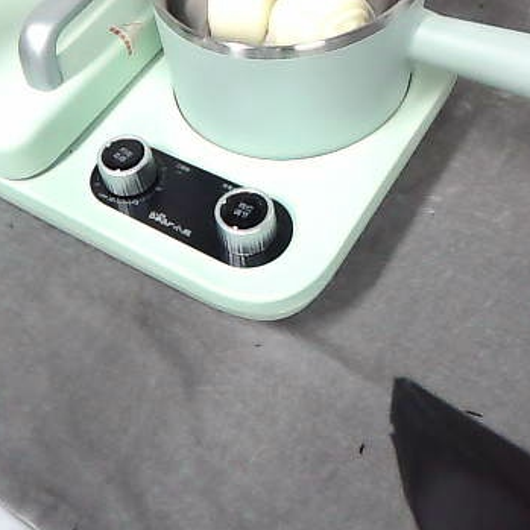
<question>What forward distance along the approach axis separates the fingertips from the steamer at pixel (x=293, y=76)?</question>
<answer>26.2 centimeters</answer>
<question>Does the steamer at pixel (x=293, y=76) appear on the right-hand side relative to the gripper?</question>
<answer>yep</answer>
